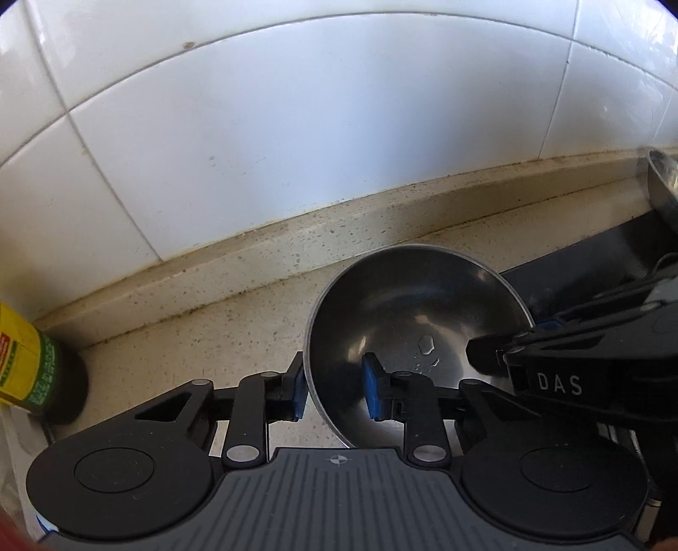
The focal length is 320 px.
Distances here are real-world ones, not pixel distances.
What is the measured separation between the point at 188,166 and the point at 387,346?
145 mm

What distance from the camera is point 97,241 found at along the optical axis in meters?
0.15

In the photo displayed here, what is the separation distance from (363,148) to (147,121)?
0.12 m

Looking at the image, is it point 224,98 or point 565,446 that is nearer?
point 565,446

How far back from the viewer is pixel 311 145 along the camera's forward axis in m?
0.16

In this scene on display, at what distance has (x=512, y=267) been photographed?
0.723 ft

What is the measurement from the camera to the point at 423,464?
5.5 cm

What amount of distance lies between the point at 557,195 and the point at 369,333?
254 millimetres

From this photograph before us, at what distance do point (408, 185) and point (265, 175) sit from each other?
10.0 centimetres

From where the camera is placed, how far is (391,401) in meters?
0.10

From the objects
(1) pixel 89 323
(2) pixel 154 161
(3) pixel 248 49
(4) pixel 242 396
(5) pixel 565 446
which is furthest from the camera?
(1) pixel 89 323

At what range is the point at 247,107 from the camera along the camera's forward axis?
0.433ft

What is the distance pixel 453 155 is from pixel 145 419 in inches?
8.83

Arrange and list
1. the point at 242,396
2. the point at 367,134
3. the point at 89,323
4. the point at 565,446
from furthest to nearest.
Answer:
the point at 89,323 > the point at 367,134 > the point at 242,396 > the point at 565,446

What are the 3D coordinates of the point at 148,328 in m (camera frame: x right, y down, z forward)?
(-0.157, 0.038, 0.221)

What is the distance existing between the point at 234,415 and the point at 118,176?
142 millimetres

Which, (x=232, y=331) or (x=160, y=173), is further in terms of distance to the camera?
(x=232, y=331)

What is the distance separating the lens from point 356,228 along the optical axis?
21.3 cm

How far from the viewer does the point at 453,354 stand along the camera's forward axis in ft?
0.52

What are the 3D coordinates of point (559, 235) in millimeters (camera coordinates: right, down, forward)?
(204, -43, 233)

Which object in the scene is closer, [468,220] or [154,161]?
[154,161]

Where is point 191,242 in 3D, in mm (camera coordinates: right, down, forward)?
(-97, -26, 188)

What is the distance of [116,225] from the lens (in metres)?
0.15
